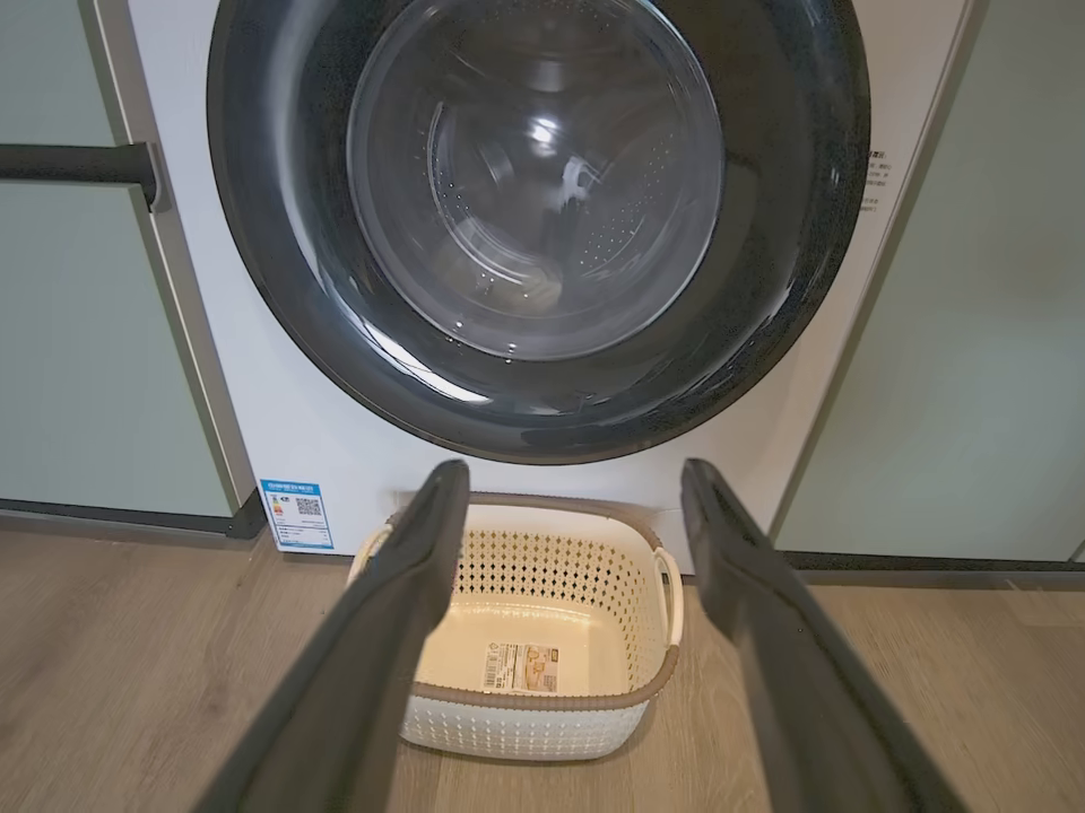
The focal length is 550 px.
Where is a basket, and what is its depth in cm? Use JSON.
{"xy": [549, 653], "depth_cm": 62.1}
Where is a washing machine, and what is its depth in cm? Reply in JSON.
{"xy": [535, 201], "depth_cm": 46.1}
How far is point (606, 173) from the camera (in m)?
0.44
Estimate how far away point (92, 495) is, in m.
0.64
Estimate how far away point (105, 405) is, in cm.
56.4
